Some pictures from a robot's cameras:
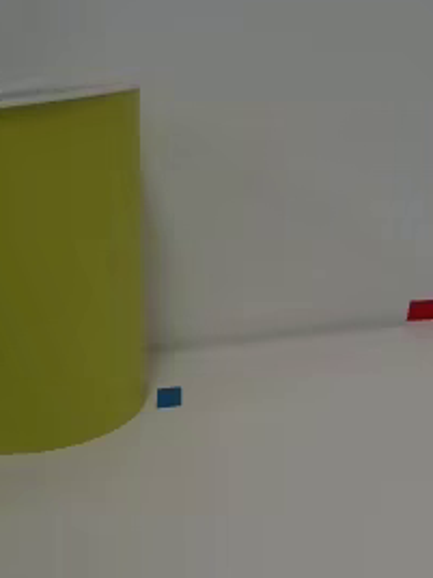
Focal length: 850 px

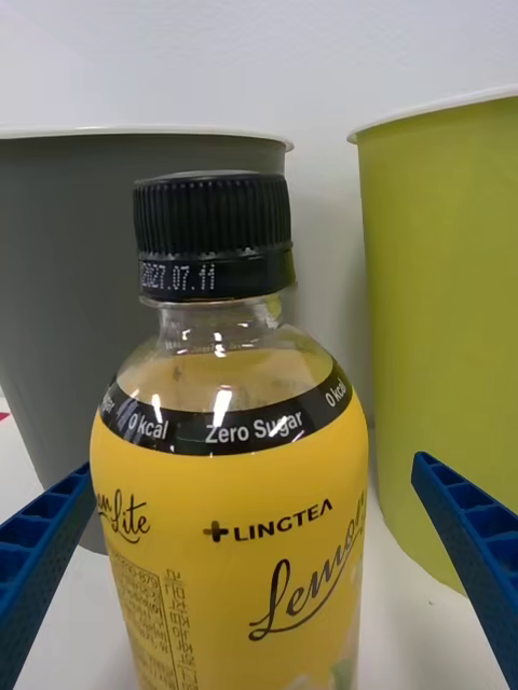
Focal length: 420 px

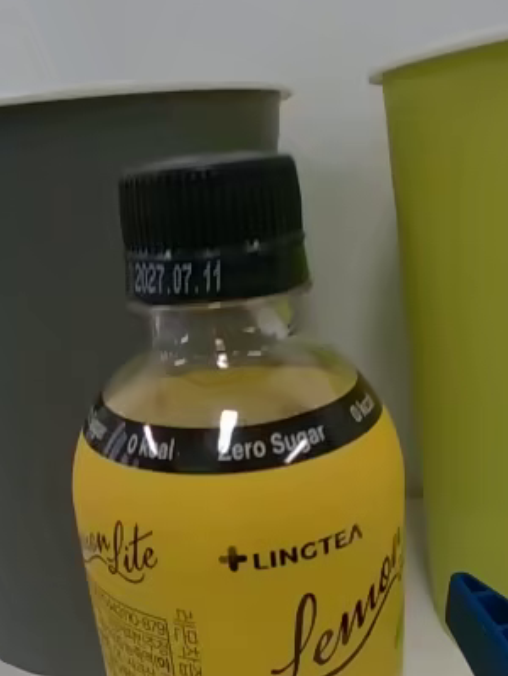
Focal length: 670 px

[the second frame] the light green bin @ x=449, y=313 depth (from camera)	17.2 centimetres.
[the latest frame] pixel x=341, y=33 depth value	34.8 centimetres.
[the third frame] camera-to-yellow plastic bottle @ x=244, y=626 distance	9.9 centimetres.
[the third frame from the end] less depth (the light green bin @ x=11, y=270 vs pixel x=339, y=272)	The light green bin @ x=11, y=270.
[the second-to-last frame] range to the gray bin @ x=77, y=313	18.3 centimetres.
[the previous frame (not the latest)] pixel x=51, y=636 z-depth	21.0 centimetres.
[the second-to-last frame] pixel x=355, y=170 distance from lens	32.0 centimetres.
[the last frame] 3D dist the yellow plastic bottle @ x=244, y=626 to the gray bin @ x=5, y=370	14.5 centimetres.
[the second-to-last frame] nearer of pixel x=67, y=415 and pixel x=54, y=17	Pixel x=67, y=415.
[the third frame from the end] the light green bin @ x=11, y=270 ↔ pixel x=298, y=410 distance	22.4 centimetres.
